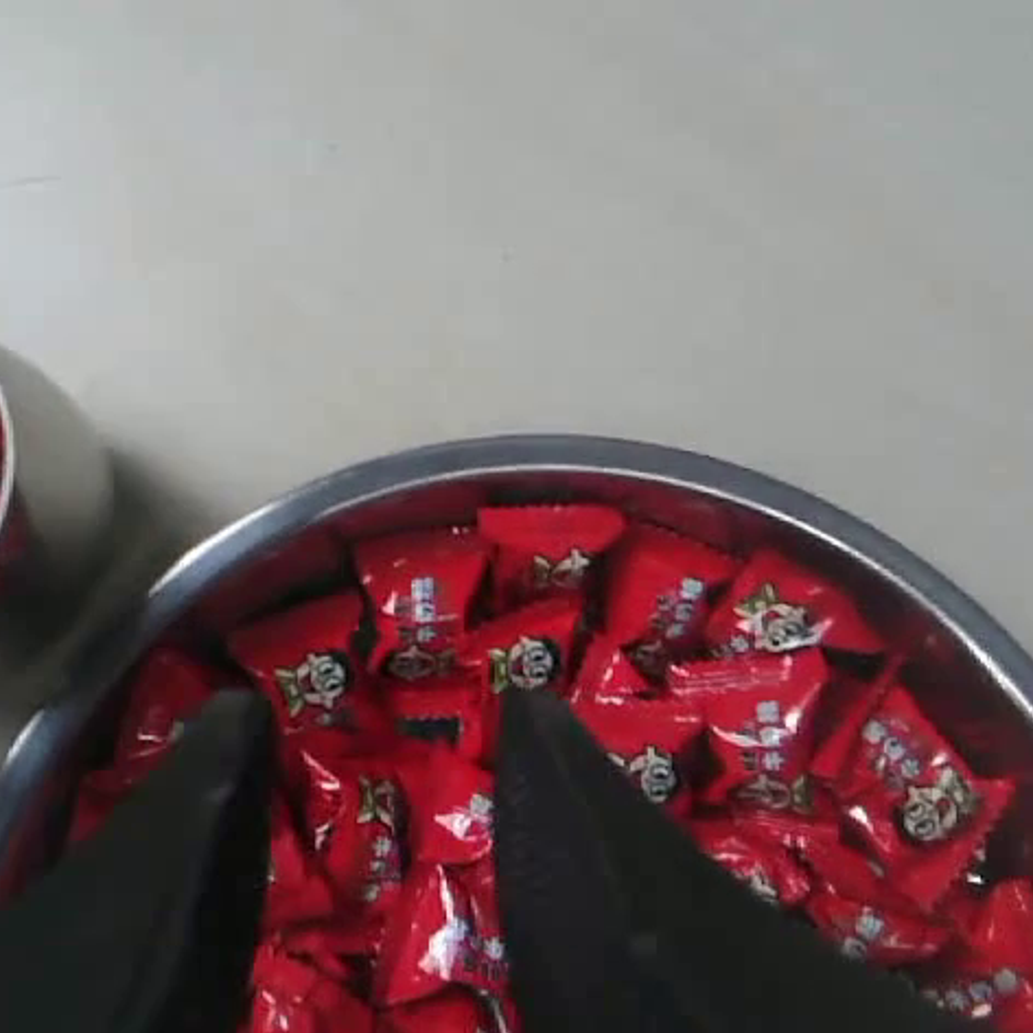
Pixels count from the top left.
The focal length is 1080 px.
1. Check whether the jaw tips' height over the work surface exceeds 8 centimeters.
Yes
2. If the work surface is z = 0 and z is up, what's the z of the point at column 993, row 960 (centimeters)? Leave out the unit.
2.2
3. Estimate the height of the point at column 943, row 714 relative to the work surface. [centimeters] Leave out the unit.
2.1
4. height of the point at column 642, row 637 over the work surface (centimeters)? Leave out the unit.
1.8
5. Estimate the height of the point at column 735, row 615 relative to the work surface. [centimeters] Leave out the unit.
2.2
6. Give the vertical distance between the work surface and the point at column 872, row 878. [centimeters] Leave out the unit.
2.6
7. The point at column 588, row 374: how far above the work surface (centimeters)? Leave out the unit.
0.0
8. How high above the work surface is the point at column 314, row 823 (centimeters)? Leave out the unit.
2.1
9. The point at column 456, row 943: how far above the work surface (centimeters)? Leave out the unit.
2.3
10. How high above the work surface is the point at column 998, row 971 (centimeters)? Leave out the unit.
2.2
